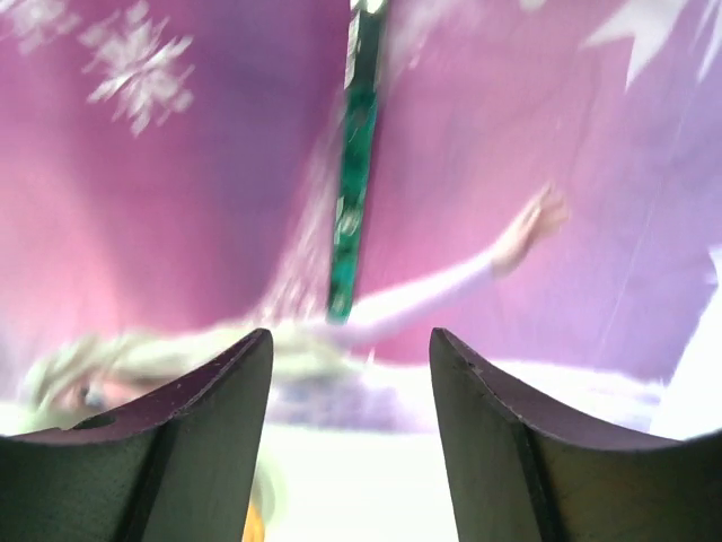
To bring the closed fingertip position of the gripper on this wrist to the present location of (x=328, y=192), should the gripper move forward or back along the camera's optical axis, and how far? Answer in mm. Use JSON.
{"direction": "forward", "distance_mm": 49}

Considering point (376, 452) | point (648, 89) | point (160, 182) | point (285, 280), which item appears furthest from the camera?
point (376, 452)

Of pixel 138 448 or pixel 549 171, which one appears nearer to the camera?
pixel 138 448

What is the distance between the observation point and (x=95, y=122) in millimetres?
187

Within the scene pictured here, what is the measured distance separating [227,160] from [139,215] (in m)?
0.054

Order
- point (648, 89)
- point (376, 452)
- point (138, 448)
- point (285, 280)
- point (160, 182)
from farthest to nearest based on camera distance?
1. point (376, 452)
2. point (285, 280)
3. point (160, 182)
4. point (648, 89)
5. point (138, 448)

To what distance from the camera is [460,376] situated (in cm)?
10.7

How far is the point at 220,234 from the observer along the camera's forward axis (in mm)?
211

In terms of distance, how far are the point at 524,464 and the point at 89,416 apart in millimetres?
293

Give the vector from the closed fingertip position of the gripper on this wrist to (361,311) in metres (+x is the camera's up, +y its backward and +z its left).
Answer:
(0.001, -0.080, -0.004)

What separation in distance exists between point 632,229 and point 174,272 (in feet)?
0.723

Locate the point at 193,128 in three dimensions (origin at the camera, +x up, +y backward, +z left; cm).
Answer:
(6.2, -18.6, 7.1)

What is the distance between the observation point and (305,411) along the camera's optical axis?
0.880ft

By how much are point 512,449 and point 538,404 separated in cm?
1.5

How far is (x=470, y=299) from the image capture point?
0.222 metres

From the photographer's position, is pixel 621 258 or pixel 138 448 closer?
pixel 138 448

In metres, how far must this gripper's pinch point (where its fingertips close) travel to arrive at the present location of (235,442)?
0.056

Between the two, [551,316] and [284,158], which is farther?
[551,316]

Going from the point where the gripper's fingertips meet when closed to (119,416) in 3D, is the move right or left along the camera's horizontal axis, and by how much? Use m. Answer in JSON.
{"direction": "left", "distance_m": 0.038}

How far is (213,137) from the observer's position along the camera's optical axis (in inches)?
7.39

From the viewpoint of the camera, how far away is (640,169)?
0.607 feet

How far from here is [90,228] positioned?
0.699ft

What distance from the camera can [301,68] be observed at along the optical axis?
0.172 m

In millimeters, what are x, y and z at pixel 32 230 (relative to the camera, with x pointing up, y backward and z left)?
(22, -215, 162)

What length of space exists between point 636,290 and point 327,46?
182mm

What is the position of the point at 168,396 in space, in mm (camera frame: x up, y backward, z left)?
(-24, -87, 38)
